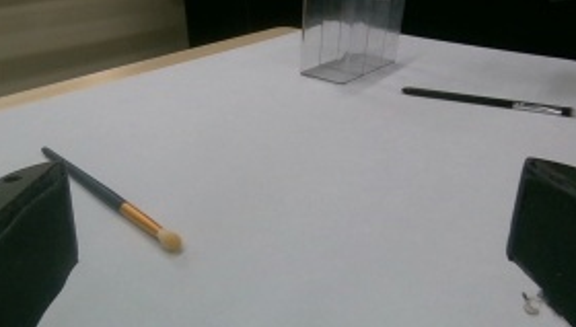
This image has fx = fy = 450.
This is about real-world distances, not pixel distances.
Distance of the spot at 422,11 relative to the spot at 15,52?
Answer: 125.1 cm.
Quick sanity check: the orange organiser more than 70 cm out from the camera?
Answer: Orange organiser not visible.
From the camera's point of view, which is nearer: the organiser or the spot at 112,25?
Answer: The organiser.
